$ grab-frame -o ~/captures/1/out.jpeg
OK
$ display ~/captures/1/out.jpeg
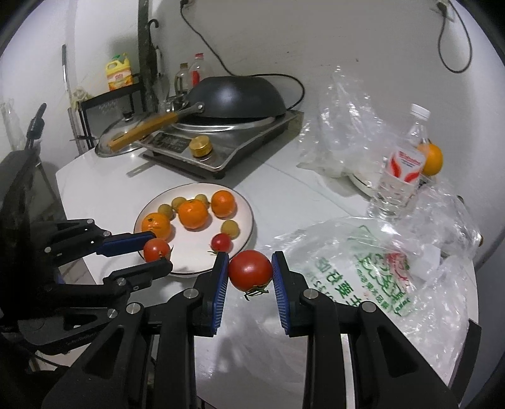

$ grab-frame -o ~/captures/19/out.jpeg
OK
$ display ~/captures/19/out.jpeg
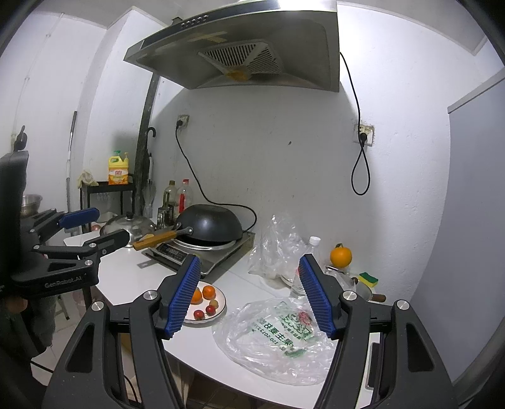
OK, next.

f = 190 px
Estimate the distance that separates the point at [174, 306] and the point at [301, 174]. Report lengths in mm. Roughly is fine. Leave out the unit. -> 837
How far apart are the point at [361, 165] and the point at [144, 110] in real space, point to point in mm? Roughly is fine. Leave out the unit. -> 1343
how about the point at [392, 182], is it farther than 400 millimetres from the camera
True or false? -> true
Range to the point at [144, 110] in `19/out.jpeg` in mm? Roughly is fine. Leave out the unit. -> 1072
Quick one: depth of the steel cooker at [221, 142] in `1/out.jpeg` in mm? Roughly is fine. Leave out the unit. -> 360
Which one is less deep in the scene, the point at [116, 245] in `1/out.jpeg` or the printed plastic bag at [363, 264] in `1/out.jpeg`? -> point at [116, 245] in `1/out.jpeg`
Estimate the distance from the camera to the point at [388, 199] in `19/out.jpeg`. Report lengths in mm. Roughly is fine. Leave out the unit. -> 695
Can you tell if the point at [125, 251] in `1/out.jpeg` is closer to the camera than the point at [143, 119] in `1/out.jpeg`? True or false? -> true
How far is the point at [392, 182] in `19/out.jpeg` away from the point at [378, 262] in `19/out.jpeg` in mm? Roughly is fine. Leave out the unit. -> 374
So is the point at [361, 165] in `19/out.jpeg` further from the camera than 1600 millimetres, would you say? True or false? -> false
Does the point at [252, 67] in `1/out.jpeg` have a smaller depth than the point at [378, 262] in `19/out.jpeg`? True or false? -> true
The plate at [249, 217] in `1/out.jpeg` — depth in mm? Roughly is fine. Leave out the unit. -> 275
